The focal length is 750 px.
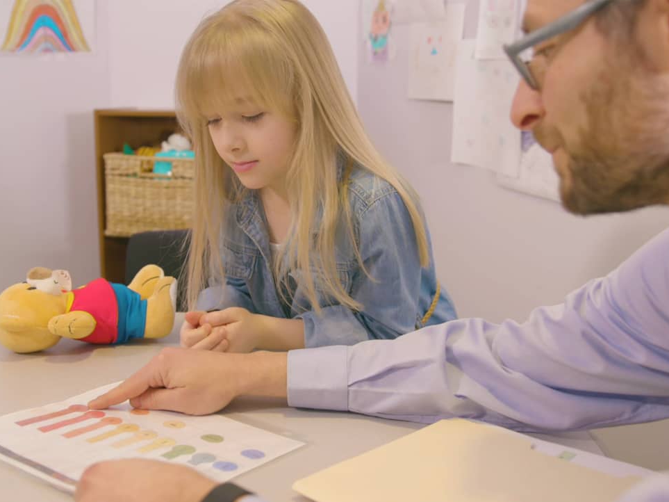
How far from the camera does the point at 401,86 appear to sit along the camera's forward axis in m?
2.52

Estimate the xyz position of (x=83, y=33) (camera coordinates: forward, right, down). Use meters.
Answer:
(2.94, -0.97, -0.85)

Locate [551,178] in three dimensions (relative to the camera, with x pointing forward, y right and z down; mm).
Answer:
(1563, 451, -151)

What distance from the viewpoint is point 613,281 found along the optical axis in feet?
2.69

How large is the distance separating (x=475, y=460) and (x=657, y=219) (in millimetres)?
699

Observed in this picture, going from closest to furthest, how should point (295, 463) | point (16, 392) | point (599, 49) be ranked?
point (599, 49) → point (295, 463) → point (16, 392)

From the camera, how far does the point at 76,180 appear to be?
2963 millimetres

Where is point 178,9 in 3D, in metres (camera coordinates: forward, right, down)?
(3.06, -0.63, -0.98)

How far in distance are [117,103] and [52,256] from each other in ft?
2.24

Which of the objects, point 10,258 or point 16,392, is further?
point 10,258

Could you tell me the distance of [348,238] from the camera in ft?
3.92

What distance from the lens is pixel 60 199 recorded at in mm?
2925

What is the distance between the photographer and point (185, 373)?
871 mm

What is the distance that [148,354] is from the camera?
110 centimetres

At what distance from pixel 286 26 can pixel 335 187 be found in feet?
0.87

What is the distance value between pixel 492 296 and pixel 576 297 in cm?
108

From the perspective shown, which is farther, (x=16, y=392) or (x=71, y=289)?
(x=71, y=289)

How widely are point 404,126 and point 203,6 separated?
44.0 inches

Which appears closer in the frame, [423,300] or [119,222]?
[423,300]

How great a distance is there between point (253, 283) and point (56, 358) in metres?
0.38

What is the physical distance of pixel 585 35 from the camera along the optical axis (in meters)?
0.59

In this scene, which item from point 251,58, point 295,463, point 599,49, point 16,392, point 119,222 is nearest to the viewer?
point 599,49

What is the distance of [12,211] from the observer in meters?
2.77
